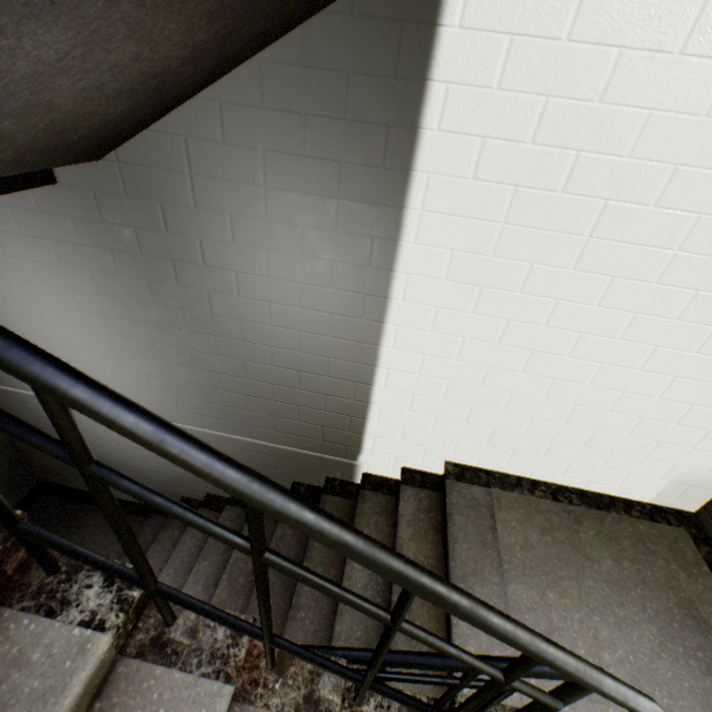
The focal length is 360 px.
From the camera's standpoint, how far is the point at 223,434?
119 inches

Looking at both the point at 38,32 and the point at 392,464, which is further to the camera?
the point at 392,464

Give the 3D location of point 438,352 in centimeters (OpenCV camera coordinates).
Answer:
(51, -2, 220)

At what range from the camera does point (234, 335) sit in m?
2.40

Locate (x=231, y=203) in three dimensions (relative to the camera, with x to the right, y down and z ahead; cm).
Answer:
(-66, -81, 189)

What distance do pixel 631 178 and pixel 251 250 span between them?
185 centimetres

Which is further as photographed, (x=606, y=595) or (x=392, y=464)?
(x=392, y=464)

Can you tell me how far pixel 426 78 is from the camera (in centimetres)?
146

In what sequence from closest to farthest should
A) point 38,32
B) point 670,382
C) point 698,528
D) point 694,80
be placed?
1. point 38,32
2. point 694,80
3. point 670,382
4. point 698,528

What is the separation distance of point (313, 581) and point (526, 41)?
191 cm

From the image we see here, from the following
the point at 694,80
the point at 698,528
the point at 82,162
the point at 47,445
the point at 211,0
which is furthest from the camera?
the point at 698,528

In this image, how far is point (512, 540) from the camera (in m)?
2.28

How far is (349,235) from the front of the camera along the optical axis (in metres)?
1.88

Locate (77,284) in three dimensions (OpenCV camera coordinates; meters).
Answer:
(-1.86, -0.48, 2.38)

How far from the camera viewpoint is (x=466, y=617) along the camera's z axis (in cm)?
66

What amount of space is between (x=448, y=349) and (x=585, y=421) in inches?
40.9

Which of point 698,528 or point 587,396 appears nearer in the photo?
point 587,396

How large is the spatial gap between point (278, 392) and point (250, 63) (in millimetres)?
1883

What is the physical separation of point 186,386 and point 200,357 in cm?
36

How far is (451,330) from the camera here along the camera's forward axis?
2102 millimetres

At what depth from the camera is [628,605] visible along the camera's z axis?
2043mm

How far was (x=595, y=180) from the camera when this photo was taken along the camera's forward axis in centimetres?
156

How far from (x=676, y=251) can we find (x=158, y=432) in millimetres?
2208
